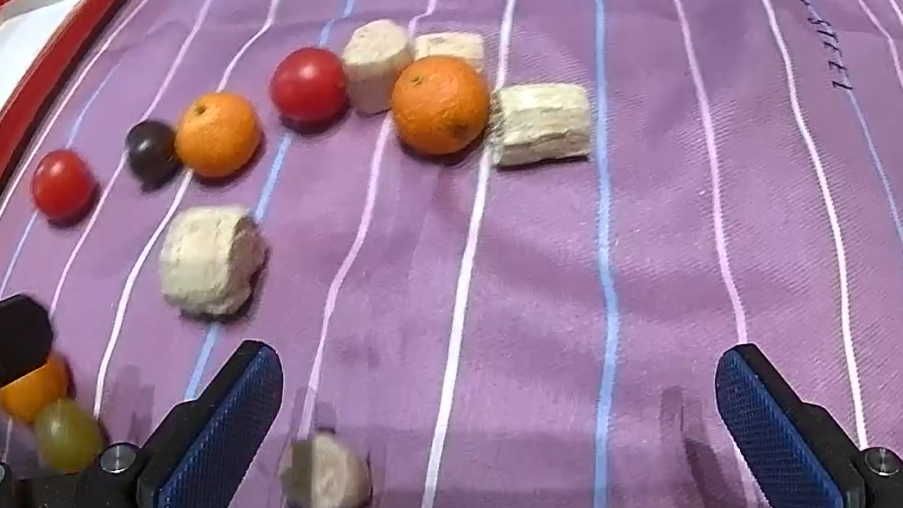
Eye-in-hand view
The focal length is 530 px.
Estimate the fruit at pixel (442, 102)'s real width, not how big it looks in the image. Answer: 0.03 meters
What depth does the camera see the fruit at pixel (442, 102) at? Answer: 0.18 meters
